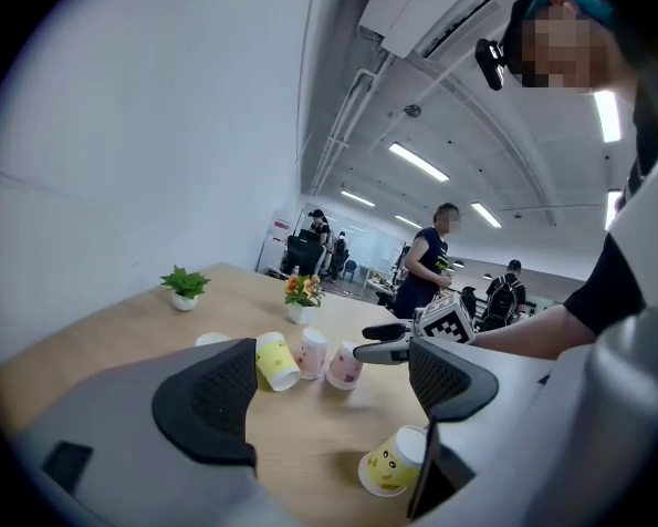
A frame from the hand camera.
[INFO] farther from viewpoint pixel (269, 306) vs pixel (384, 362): Pixel (269, 306).
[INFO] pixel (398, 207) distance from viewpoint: 5.49m.
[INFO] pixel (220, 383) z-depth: 0.05m.
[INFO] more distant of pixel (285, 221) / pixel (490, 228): Pixel (490, 228).
